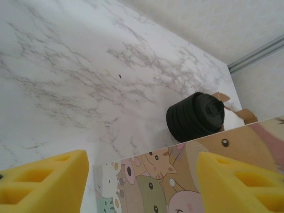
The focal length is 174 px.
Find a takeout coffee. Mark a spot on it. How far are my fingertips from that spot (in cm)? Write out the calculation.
Where the fingertips would meet: pixel (143, 159), depth ≈ 9.5 cm
Takeout coffee: pixel (195, 116), depth ≈ 31.3 cm
Forward = object depth − fingertip depth = 31.3 − 9.5 = 21.8 cm
Right of the fingertips ≈ 9.7 cm
Down from the fingertips ≈ -1.0 cm
Total distance = √(forward² + right² + down²) = √(21.8² + 9.7² + (-1.0)²) = 23.9 cm
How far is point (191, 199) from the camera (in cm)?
11.7
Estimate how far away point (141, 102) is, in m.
0.344
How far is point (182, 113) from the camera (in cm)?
33.4
